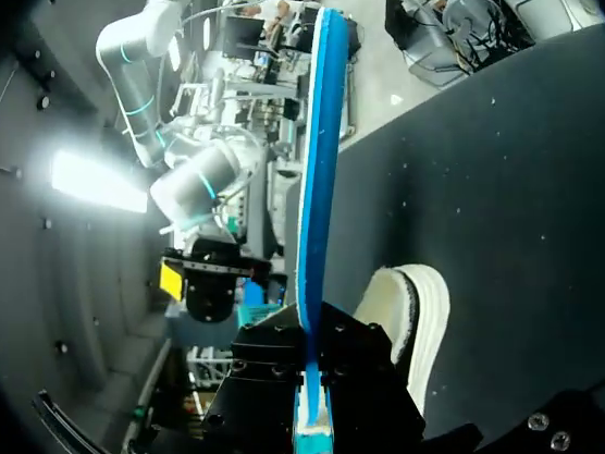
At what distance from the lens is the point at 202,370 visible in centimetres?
334.3

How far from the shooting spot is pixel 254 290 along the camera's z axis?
1.505 metres

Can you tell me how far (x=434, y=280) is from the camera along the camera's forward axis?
0.177 meters

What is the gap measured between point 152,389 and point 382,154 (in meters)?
4.978

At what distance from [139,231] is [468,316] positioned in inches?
197.96

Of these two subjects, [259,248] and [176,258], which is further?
[259,248]

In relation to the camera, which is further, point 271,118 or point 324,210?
point 271,118

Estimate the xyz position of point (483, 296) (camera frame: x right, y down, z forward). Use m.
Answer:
(0.144, 0.057, 0.135)

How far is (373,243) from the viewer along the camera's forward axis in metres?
0.294

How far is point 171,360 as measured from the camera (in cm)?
390.3

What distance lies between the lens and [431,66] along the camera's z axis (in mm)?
647

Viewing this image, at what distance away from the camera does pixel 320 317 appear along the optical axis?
92 millimetres

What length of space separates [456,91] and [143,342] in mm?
5264

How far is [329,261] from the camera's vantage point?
42.6 centimetres

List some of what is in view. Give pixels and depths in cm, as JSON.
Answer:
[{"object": "insole", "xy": [316, 172], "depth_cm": 7.0}, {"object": "shoe", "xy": [412, 316], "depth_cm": 15.8}]

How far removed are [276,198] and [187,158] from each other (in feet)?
3.174

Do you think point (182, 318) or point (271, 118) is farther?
point (271, 118)

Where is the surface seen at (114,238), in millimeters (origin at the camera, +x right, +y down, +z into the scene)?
(-3170, 216, 2916)
